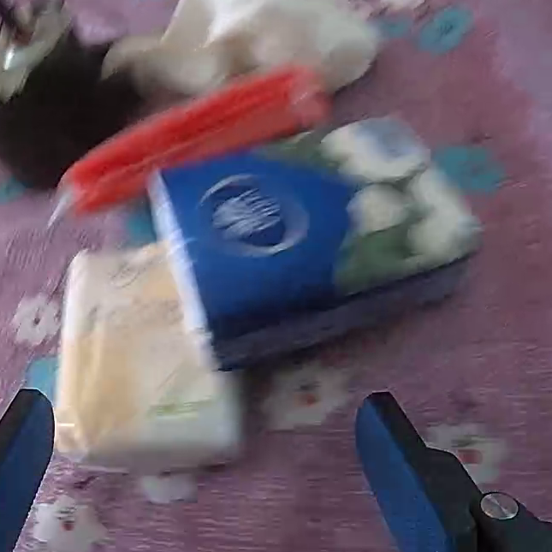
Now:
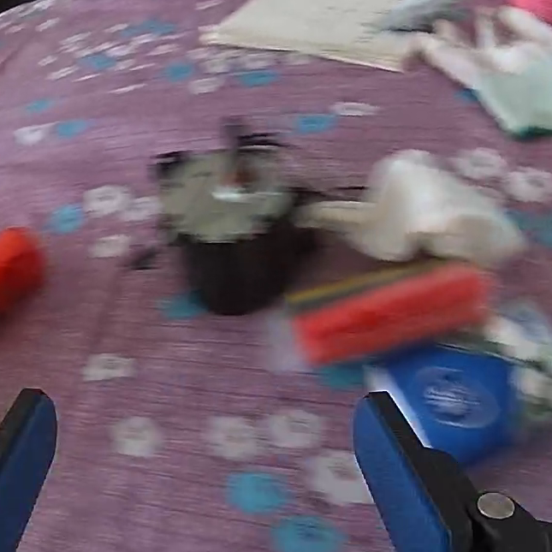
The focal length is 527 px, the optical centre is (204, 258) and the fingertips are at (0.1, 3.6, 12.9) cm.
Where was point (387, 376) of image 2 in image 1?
[170, 207]
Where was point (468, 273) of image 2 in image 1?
[283, 74]
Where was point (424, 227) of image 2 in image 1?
[220, 32]
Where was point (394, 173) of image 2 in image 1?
out of view
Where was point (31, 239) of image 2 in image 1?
out of view
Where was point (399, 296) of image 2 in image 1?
[188, 112]
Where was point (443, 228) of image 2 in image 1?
[243, 27]
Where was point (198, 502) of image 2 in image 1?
[0, 397]
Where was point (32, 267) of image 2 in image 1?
out of view
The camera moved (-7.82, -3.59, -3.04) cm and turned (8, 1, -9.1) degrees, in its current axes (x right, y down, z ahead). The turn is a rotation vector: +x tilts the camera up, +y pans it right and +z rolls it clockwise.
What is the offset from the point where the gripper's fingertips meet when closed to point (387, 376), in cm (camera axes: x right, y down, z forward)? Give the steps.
Same point in image 1: (170, 207)
Lens distortion: large, but it mostly cancels out here
Corrected for the turn = (170, 207) rotated by (-8, -1, 9.1) degrees = (164, 275)
Disparity in x = 164 - 387 = -223 px
Pixels from centre = 164 - 204 = -40 px
Depth = (focal length · move right - pixels from centre · move ahead) / disparity = (527 · (-7.82) - (-40) · (-3.04)) / (-223) = (-4121.14 - 121.6) / (-223) = -4242.74 / (-223) = 19.0 cm
Right of the camera ≈ 7.0 cm
Down from the camera ≈ 4.6 cm
From the fingertips = (right, down, depth) - fingertips = (7.0, 4.6, 19.0) - (0.1, 3.6, 12.9) = (6.9, 1.0, 6.1) cm
Between the fingers? no
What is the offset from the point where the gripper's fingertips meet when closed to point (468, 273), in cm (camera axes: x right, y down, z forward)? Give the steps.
Same point in image 1: (283, 74)
Lens distortion: too large to triangulate
Depth ≈ 18.7 cm
Right of the camera ≈ 10.3 cm
Down from the camera ≈ 0.6 cm
From the fingertips = (right, down, depth) - fingertips = (10.3, 0.6, 18.7) - (0.1, 3.6, 12.9) = (10.2, -3.0, 5.8) cm
Between the fingers? no
